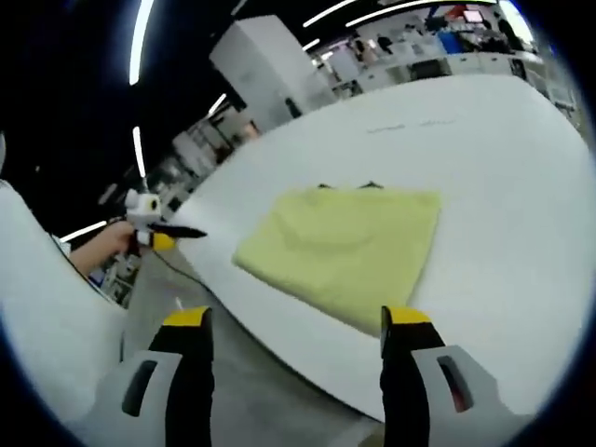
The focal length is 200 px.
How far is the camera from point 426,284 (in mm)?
172

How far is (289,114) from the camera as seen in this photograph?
273.0 centimetres

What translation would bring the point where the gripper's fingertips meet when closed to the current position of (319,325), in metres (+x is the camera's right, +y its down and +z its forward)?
(0.018, 0.067, 0.087)

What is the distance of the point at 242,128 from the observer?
473.1 cm

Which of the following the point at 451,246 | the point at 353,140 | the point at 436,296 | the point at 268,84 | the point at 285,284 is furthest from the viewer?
the point at 268,84

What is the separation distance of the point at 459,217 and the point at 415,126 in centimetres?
33.2

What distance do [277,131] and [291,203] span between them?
3.791 feet

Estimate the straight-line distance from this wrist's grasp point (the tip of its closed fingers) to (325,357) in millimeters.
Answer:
108

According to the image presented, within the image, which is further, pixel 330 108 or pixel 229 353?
pixel 330 108

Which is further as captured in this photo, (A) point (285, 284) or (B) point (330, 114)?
(B) point (330, 114)

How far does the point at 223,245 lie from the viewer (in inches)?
20.10

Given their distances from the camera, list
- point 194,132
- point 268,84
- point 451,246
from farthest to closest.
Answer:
point 194,132 > point 268,84 > point 451,246

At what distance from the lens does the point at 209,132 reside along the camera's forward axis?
4870 millimetres

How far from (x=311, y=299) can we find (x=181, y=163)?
233.85 inches

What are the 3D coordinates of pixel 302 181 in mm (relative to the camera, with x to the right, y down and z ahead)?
(18, -112, 515)

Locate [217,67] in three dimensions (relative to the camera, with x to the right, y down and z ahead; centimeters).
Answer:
(-142.4, -285.9, 256.7)

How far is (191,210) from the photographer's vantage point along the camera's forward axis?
115.5cm

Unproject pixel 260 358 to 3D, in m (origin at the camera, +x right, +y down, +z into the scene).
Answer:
(-0.049, 0.189, 0.228)

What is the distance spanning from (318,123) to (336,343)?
3.148ft

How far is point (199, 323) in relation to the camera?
0.271 ft

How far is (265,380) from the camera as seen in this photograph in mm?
192

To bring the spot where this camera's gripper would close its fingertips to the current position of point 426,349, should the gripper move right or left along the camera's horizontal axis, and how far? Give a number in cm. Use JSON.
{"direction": "right", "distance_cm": 4.2}

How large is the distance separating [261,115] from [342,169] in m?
3.191

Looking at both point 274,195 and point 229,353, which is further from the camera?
point 274,195

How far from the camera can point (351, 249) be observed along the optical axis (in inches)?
10.04

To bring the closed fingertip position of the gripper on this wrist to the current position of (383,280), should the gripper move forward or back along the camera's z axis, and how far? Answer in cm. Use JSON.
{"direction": "forward", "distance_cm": 6.4}

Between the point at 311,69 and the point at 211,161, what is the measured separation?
12.742 ft
